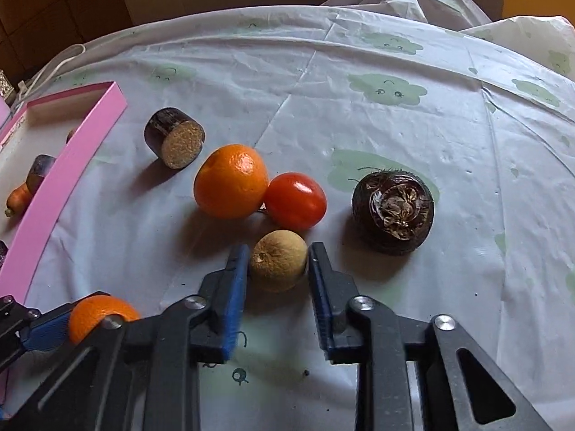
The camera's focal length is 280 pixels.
range to the small tan round fruit at [277, 259]: 109 millimeters
estimated 3D distance, the dark wrinkled fruit at [392, 212] to the small tan round fruit at [277, 259]: 55 millimeters
true width of the red tomato: 28 millimeters
